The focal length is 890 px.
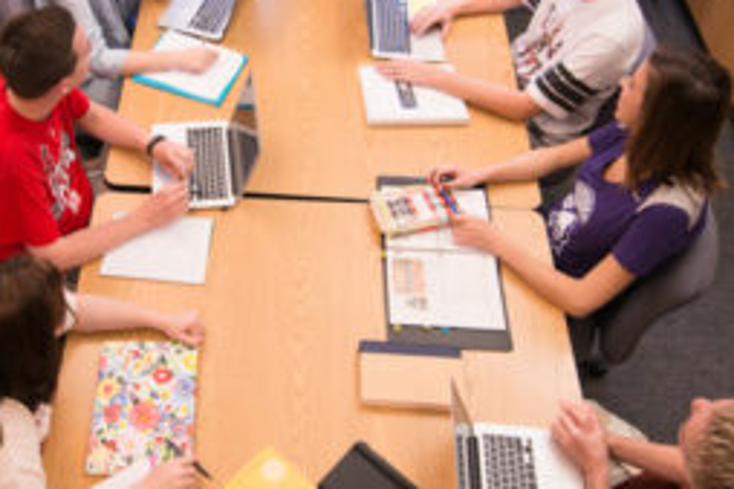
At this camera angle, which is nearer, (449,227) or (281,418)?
(281,418)

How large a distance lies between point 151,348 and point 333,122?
2.78ft

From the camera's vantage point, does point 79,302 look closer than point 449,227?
Yes

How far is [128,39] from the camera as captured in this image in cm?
274

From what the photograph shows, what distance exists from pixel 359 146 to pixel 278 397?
778mm

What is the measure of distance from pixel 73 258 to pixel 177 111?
57cm

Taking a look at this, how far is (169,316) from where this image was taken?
6.08 ft

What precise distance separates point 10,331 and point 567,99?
1.59m

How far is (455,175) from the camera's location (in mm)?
2231

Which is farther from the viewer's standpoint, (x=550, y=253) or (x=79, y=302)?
(x=550, y=253)

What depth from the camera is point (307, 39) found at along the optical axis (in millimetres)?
2602

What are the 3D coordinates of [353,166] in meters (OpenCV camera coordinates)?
(-0.04, -0.20, 2.26)

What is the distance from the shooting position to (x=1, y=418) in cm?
147

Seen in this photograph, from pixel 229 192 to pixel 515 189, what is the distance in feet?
2.35

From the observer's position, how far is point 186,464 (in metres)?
1.63

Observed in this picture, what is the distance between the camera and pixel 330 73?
2.50 meters

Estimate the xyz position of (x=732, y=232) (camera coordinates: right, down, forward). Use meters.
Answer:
(1.33, -0.05, 3.35)

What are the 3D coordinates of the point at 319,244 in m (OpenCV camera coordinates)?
(-0.12, 0.00, 2.07)

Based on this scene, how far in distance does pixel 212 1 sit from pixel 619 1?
3.89 feet

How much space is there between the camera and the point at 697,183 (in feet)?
6.49

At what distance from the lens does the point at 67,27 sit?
190 centimetres
